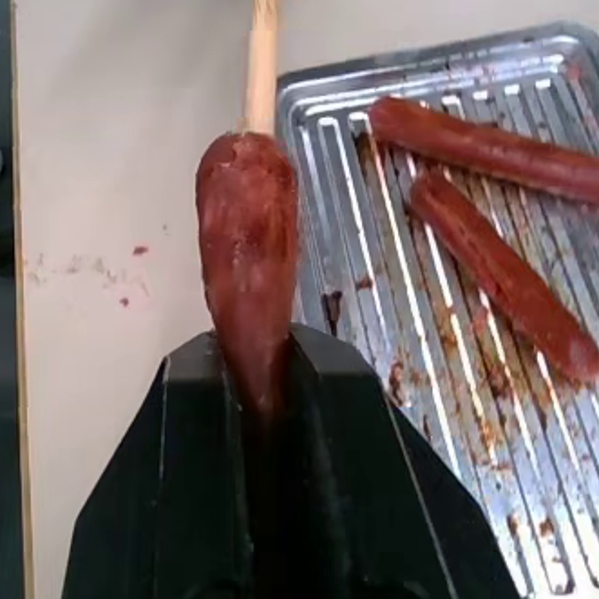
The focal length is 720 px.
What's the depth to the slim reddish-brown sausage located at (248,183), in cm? 9.2 cm.
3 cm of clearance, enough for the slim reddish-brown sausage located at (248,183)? Yep.
